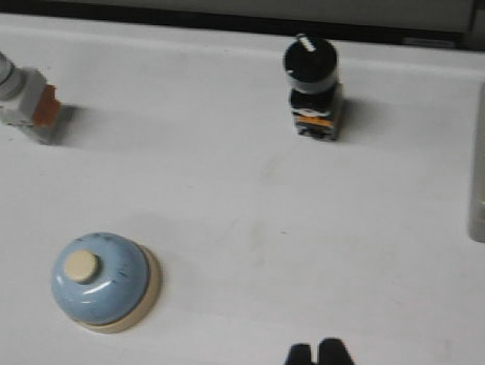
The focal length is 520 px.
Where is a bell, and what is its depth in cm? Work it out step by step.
Position in the image: (101, 280)
Opposite edges: (58, 258), (153, 306)
Apparent size = sqrt((153 - 58)**2 + (306 - 258)**2) = 106 px
Physical size ~ 6.4 cm
Depth = focal length * physical size / apparent size = 520 * 6.4 / 106 = 31.4 cm
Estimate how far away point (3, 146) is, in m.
0.404
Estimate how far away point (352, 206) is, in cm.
35.2
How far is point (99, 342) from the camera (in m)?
0.333
